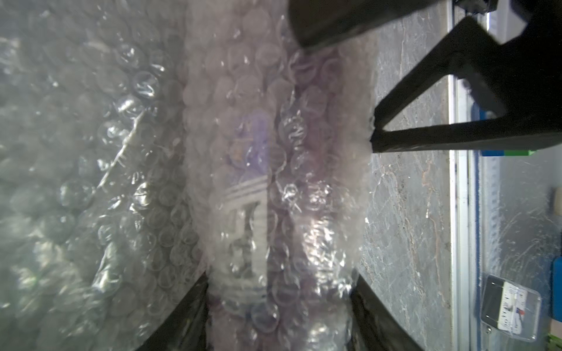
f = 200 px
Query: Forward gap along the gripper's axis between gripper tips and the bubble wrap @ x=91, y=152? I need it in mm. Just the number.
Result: 13
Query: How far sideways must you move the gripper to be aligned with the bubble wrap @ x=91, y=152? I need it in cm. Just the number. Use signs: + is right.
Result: -7.8
